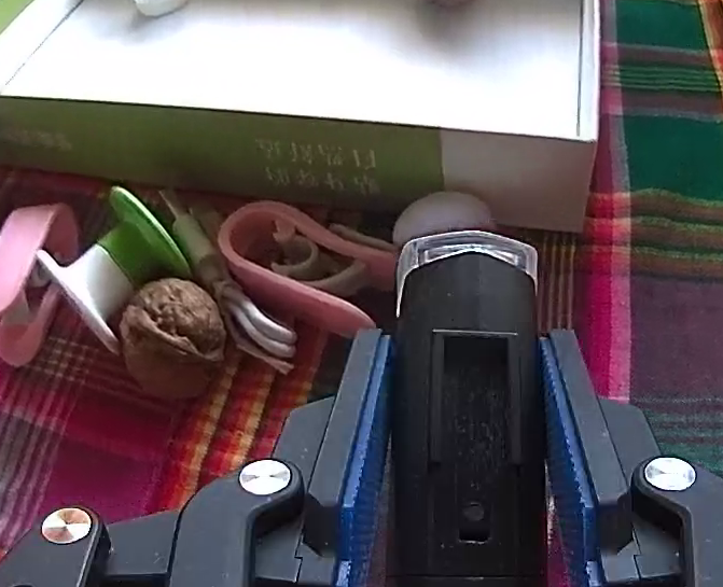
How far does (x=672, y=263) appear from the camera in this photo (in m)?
0.165

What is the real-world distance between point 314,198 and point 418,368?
3.42 inches

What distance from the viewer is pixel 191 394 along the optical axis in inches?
6.15

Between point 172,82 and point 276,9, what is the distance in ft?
0.179

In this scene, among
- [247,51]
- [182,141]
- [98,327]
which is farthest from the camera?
[247,51]

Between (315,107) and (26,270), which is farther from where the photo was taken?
(315,107)

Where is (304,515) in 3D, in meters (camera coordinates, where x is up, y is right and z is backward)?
(-0.029, -0.008, -0.082)

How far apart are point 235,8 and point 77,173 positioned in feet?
0.330

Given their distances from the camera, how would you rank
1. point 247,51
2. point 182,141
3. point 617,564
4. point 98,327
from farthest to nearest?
point 247,51
point 182,141
point 98,327
point 617,564

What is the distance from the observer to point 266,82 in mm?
228

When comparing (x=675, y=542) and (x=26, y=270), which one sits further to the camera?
(x=26, y=270)

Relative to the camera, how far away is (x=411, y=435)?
10.9 centimetres

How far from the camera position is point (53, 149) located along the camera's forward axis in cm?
20.4

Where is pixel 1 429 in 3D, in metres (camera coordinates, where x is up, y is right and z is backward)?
(-0.042, -0.102, -0.166)

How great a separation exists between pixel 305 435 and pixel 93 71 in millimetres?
213

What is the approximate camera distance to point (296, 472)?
0.086 m

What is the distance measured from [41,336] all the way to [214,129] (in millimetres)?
77

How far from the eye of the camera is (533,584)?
9.9 centimetres

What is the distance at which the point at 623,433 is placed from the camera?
3.50 inches

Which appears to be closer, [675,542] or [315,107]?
[675,542]

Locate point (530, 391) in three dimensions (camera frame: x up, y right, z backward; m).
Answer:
(-0.017, 0.028, -0.108)

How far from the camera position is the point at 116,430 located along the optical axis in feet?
0.533
